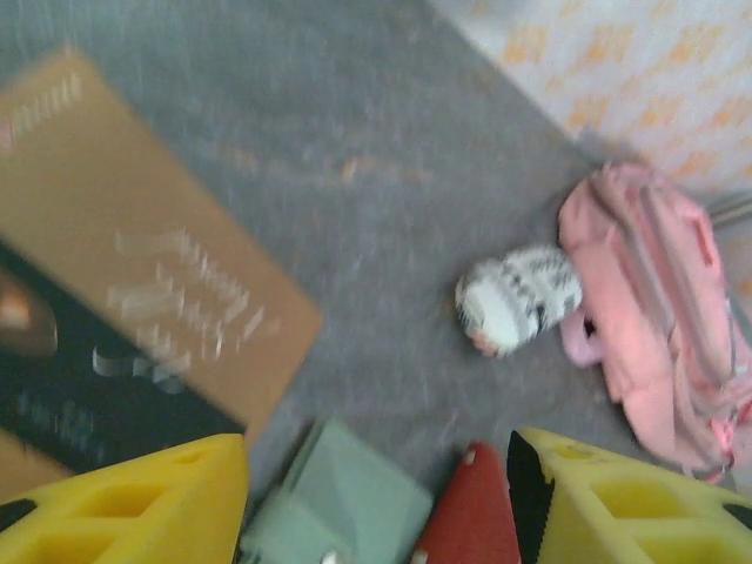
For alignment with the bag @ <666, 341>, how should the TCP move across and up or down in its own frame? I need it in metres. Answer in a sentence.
The sideways and vertical offset from the gripper's axis to the bag @ <666, 341> is 0.256 metres to the right and 0.150 metres down.
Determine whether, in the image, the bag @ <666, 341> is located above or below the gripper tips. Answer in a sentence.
In the image, the bag @ <666, 341> is above the gripper tips.
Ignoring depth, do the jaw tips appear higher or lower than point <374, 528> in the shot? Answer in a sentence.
In the shot, the jaw tips appear higher than point <374, 528>.
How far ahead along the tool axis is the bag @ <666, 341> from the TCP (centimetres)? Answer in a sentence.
In the pointing direction, the distance still to close between the jaws and the bag @ <666, 341> is 27.6 centimetres.
